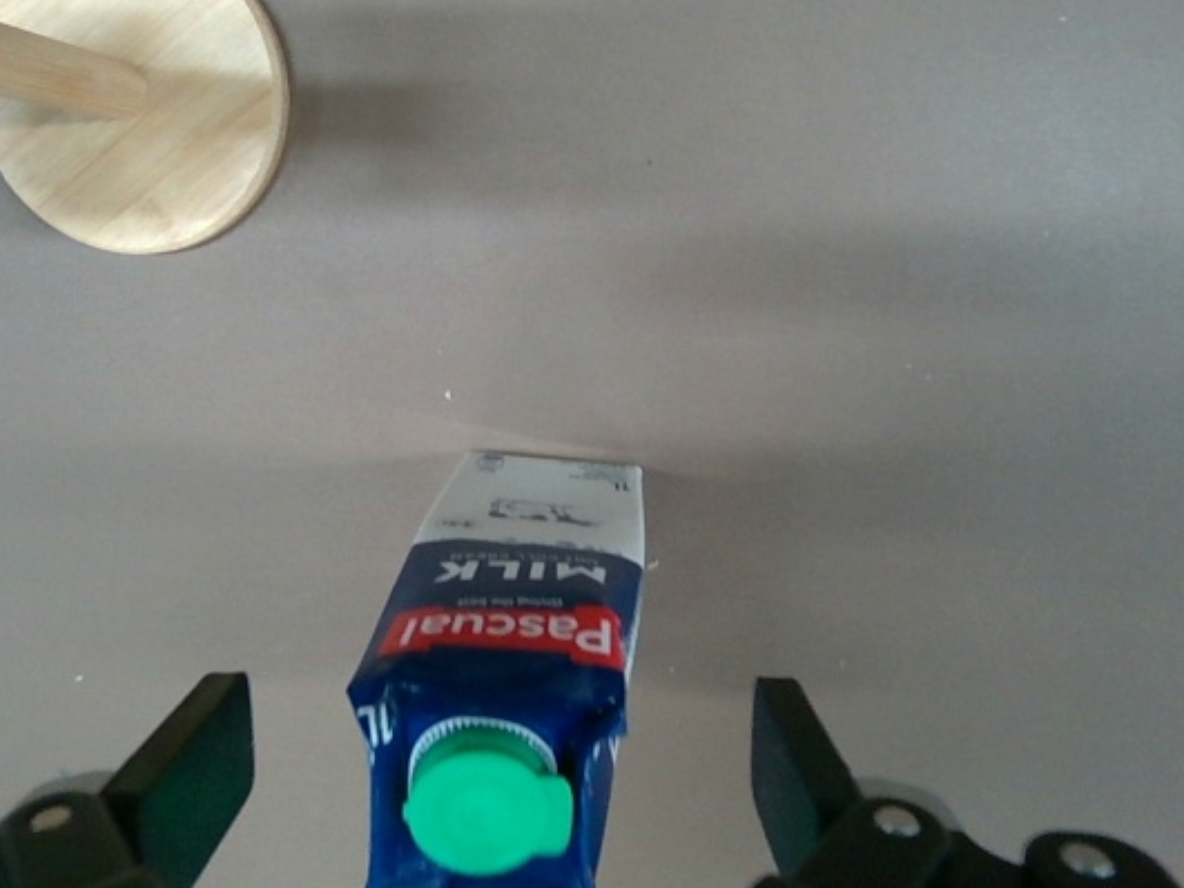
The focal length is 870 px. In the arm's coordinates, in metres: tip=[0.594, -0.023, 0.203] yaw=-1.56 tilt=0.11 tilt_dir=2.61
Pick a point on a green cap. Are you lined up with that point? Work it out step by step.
Green cap: pixel (487, 811)
Spot straight below the gripper: (521, 637)
Offset right in the image ~ -0.005 m
Offset up in the image ~ -0.027 m
Image right, in the arm's axes = (cos(yaw), sin(yaw)) = (cos(-1.56), sin(-1.56)) = (0.011, -1.000)
Image up, in the arm's axes = (-sin(yaw), cos(yaw)) = (1.000, 0.011)
Move = offset right * image right + offset up * image up = -0.005 * (0.011, -1.000) + (-0.027) * (1.000, 0.011) = (-0.027, 0.005) m
Goal = tip + move = (0.594, -0.023) + (-0.027, 0.005) = (0.567, -0.018) m
Length of the move = sqrt((-0.027)**2 + 0.005**2) = 0.027 m
Lined up (within 0.02 m)? 0.027 >= 0.02, so no
